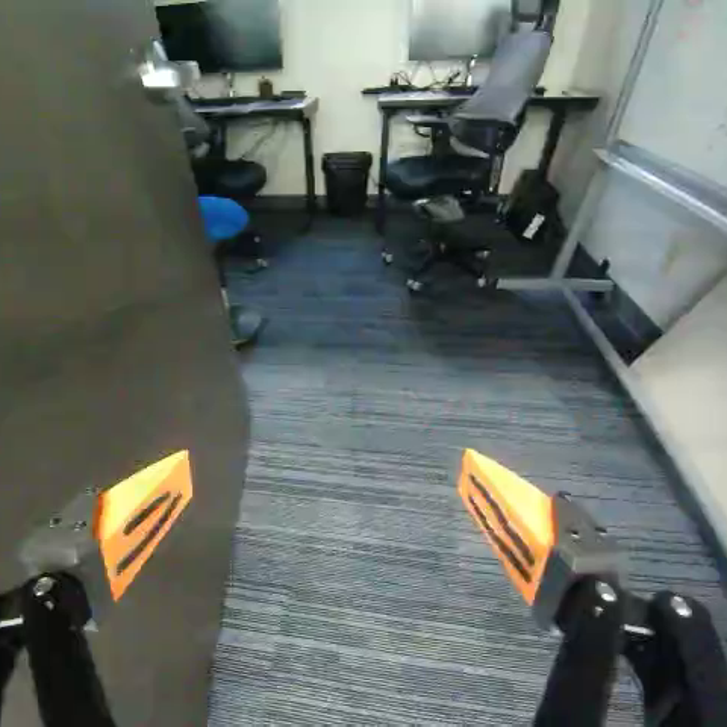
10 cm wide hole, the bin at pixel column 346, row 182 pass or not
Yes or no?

no

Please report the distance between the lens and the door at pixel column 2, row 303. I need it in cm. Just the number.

30.9

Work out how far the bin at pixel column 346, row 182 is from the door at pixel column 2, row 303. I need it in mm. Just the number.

2814

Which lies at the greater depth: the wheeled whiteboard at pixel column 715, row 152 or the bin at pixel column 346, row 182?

bin

